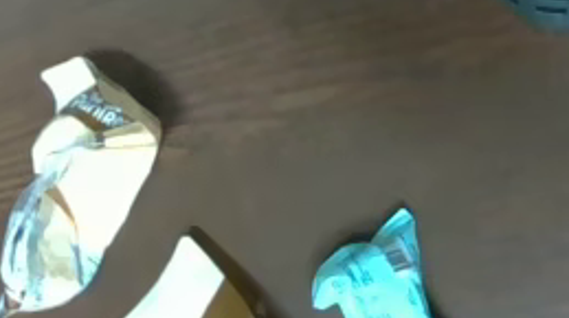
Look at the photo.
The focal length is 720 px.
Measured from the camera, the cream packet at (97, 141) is 481 mm away.
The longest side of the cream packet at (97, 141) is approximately 162 mm.
